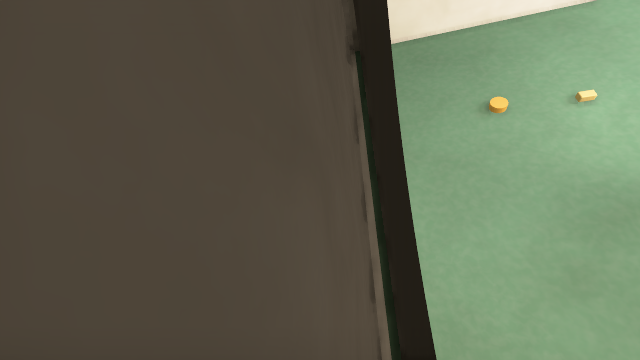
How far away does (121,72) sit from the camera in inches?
4.87

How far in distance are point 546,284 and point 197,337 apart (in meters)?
1.940

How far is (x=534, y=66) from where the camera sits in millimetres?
2355

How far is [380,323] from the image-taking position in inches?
64.40

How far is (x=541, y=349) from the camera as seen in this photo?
1.419 metres

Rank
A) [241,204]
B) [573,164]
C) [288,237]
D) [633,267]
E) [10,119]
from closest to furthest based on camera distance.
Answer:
[10,119]
[241,204]
[288,237]
[633,267]
[573,164]

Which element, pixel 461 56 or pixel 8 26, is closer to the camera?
pixel 8 26

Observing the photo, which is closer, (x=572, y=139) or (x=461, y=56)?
(x=572, y=139)

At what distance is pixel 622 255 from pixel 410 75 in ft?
6.143

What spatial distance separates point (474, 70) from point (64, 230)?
9.538 ft

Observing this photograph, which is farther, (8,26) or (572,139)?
(572,139)

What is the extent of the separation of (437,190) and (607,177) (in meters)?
0.962

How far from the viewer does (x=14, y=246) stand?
0.080 metres

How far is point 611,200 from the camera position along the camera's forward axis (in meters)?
1.700

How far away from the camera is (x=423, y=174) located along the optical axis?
206.8cm

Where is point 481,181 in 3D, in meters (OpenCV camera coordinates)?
(1.059, 0.010, 1.942)

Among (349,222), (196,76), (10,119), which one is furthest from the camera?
(349,222)

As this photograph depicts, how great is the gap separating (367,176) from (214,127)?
6.614 feet

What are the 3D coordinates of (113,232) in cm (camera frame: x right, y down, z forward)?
(-7.7, 2.0, 11.0)

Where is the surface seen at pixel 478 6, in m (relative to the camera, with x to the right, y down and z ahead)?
(1.406, -1.539, 2.627)

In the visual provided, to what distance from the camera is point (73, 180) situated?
0.323 ft

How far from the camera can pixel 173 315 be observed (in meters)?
0.135

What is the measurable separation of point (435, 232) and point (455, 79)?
4.572 feet
